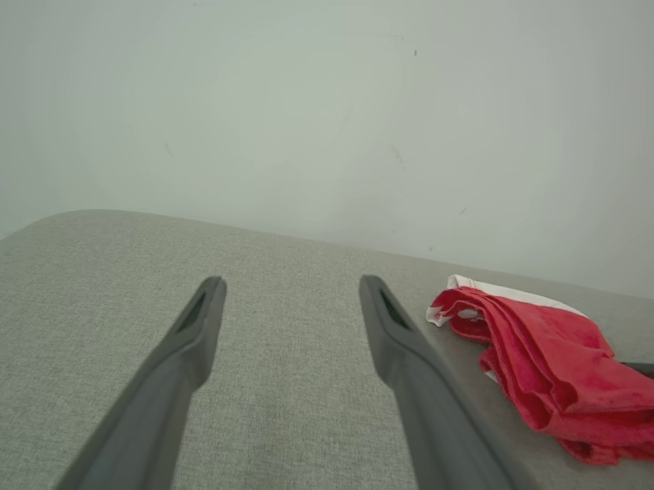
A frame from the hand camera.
Prompt: please estimate depth for the garment seen at (543, 361)
Answer in mm. Leave out the unit.
Response: 208

Prompt: Compute the depth of pixel (191, 53) in camera coordinates. Answer in mm. Leave out the unit.
Response: 464

Prompt: Tell me the distance from the camera to pixel (426, 45). Answer in mm. Leave out the unit.
Response: 497

Prompt: please estimate depth for pixel (313, 472)
Answer in mm. Leave out the unit.
Response: 170

Prompt: how far away is pixel (180, 155) from the camera in this shot
Answer in mm. Leave out the unit.
Response: 540

Prompt: Depth estimate for pixel (636, 469), please. Answer in mm. Leave out the unit.
Response: 213

Prompt: How far off is pixel (76, 94) from whoever took this picture in mm? Leave out the unit.
Response: 472

Prompt: Quick check: how far is pixel (191, 53) from the garment seen at (543, 361) in mm? Leave out the unit.
Response: 546

